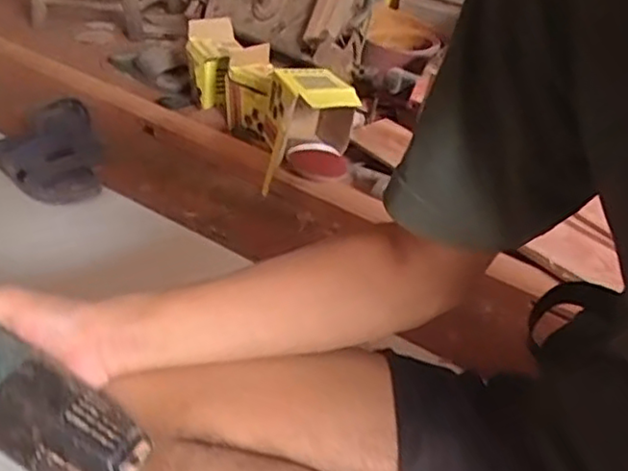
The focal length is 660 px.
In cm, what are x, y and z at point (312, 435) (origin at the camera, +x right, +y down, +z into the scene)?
(-0.1, 14.5, 47.8)

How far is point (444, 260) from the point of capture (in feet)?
1.585

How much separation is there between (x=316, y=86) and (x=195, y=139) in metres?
0.255

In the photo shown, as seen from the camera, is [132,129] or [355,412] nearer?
[355,412]

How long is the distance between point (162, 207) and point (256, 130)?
0.271 metres

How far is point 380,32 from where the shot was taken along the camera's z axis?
4.668ft

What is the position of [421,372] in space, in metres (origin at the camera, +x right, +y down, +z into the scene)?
(0.090, 0.114, 0.548)

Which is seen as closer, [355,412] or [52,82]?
[355,412]

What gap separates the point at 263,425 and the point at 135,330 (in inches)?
4.55

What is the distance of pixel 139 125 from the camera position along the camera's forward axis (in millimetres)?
1201

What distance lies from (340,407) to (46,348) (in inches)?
8.43

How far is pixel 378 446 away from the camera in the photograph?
18.87 inches

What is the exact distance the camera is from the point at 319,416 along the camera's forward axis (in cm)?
48.4

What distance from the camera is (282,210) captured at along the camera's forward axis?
101.2 cm

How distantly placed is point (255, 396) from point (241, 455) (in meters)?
0.042

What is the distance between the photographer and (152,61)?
1.488 metres

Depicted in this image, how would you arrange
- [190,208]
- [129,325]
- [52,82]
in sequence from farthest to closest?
[52,82] > [190,208] > [129,325]

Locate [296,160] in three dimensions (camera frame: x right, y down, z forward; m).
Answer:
(-0.029, -0.125, 1.092)

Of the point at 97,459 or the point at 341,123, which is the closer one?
the point at 97,459

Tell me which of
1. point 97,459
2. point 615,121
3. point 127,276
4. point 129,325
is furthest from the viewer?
point 127,276

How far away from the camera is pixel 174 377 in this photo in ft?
1.612

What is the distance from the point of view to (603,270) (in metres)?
0.805

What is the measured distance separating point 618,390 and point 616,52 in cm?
26.1
